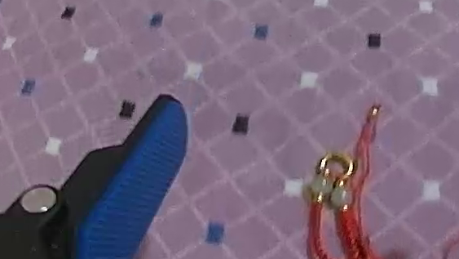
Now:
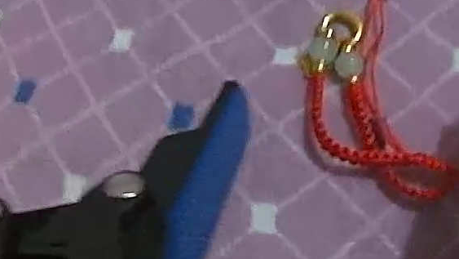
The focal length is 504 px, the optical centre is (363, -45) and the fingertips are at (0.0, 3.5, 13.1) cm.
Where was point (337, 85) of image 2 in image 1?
[332, 211]
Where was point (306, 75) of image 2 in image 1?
[309, 204]
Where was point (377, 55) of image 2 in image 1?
[364, 187]
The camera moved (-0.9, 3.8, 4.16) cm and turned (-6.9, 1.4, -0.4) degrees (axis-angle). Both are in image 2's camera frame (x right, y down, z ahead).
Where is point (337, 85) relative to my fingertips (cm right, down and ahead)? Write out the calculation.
In image 1: (332, 211)
Lens distortion: too large to triangulate
Depth: about 14.0 cm
Right of the camera = (x - centre x) * depth / focal length = (337 - 363) * 14.0 / 504 = -0.7 cm
Down from the camera = (y - centre y) * depth / focal length = (85 - (-45)) * 14.0 / 504 = 3.6 cm
From the fingertips = (right, down, depth) - fingertips = (-0.7, 3.6, 14.0) - (0.0, 3.5, 13.1) = (-0.7, 0.1, 0.9) cm
If I closed now, would that point be between the fingertips? maybe
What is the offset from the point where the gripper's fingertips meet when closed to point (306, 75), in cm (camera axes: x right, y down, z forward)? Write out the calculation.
In image 1: (309, 204)
Lens distortion: too large to triangulate
Depth: about 14.1 cm
Right of the camera = (x - centre x) * depth / focal length = (306 - 363) * 14.1 / 504 = -1.6 cm
Down from the camera = (y - centre y) * depth / focal length = (75 - (-45)) * 14.1 / 504 = 3.4 cm
From the fingertips = (right, down, depth) - fingertips = (-1.6, 3.4, 14.1) - (0.0, 3.5, 13.1) = (-1.6, -0.1, 1.0) cm
If I closed now, would that point be between the fingertips? maybe
